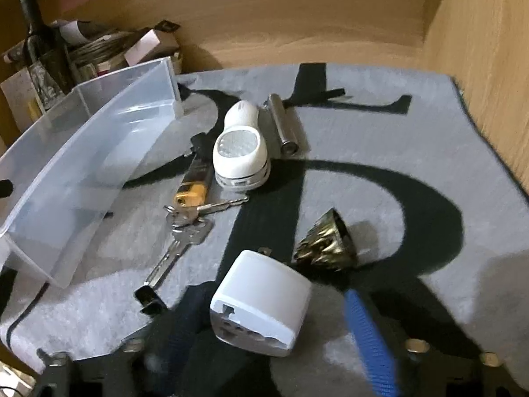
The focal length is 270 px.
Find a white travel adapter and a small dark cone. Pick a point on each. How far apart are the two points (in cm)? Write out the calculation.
White travel adapter: at (259, 303), depth ≈ 10.2 cm
Small dark cone: at (328, 245), depth ≈ 13.5 cm
Difference in the image plane ≈ 3.9 cm
Depth difference = 13.5 - 10.2 = 3.3 cm
Straight-line distance = √(difference in the image plane² + depth difference²) = √(3.9² + 3.3²) = 5.1 cm
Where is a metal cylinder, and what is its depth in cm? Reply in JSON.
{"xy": [289, 144], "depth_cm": 21.8}
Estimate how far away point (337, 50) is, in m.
0.380
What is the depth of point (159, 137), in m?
0.269
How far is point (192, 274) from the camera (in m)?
0.156
